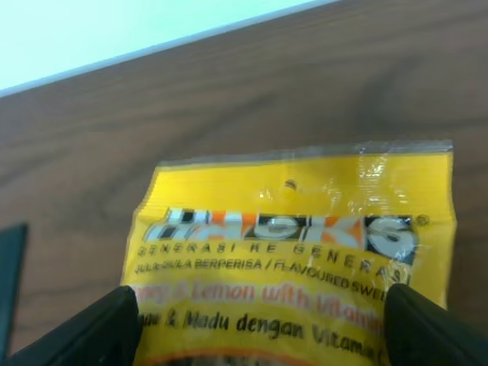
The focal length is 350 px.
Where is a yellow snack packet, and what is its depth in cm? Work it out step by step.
Position in the image: (277, 236)
Edge pixels: (123, 266), (449, 260)
Span in the image = sqrt((449 - 123)^2 + (266 - 260)^2) = 326 px
Real span ≈ 10.1 cm
Distance from the camera = focal length * real span / span in the image = 350 * 10.1 / 326 = 10.8 cm
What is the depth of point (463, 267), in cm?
11.8
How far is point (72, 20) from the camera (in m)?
0.218
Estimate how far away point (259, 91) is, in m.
0.179
